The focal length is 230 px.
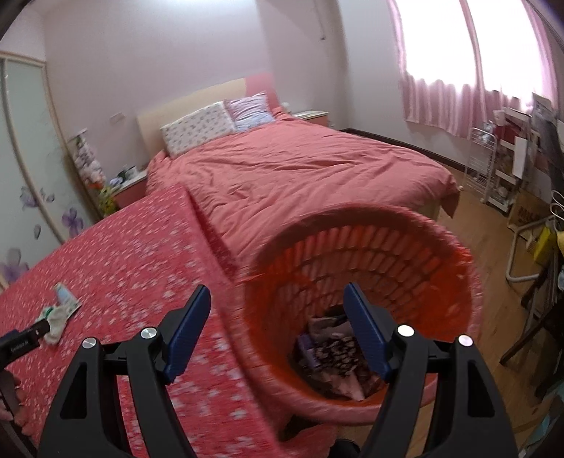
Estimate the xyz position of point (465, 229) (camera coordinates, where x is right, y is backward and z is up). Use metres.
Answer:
(1.154, -1.072, -0.001)

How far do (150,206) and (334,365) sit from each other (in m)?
0.47

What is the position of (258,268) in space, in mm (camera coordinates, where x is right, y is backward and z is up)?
(-26, -253, -45)

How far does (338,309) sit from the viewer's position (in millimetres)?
397

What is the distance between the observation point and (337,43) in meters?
2.09

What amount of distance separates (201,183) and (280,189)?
19.19 inches

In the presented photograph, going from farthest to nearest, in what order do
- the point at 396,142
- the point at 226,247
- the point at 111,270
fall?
the point at 396,142
the point at 226,247
the point at 111,270

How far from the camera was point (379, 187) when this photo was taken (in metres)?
0.76

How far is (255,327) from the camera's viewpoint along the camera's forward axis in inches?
8.03

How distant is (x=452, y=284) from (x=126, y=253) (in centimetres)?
45.4

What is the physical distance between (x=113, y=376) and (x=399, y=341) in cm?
10.8

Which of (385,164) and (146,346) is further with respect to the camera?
(385,164)

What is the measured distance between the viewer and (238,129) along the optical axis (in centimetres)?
190.4

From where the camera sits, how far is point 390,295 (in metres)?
0.34

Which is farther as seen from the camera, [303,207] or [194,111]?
[194,111]

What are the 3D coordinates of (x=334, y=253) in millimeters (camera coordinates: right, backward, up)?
(79, -332, -37)

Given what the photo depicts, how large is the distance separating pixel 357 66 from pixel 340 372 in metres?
2.96

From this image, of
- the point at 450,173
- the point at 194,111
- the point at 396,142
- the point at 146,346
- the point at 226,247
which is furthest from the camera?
the point at 396,142

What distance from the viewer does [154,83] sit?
1558mm

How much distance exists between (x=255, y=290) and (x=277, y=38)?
105.45 inches

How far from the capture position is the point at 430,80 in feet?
4.59

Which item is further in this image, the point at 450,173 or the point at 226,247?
the point at 450,173

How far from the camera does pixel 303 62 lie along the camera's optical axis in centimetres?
208.8
